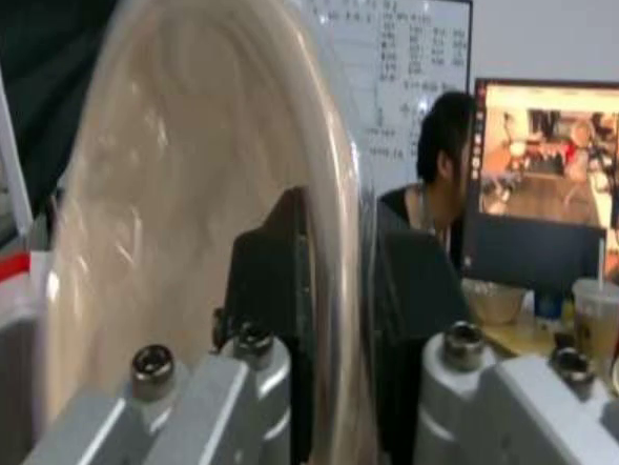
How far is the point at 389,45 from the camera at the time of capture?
270.9cm

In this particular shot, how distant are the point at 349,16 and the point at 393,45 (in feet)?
0.91

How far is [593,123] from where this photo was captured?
116.0 centimetres

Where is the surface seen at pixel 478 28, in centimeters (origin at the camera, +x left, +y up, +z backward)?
(-94.1, 85.5, -285.5)

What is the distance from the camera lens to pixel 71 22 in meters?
1.15

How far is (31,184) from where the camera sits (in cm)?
108.6

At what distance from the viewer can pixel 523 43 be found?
2.91 m

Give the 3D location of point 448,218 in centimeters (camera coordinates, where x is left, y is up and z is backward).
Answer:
(-43.4, 3.5, -163.0)

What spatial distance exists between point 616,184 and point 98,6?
1.23m

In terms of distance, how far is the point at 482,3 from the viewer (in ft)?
9.35

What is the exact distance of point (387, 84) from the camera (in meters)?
2.71

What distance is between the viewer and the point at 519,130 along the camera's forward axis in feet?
3.97

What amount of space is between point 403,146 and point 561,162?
1599 millimetres

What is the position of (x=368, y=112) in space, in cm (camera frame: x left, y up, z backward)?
(-30.4, 47.8, -268.8)

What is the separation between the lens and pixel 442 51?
9.269 feet
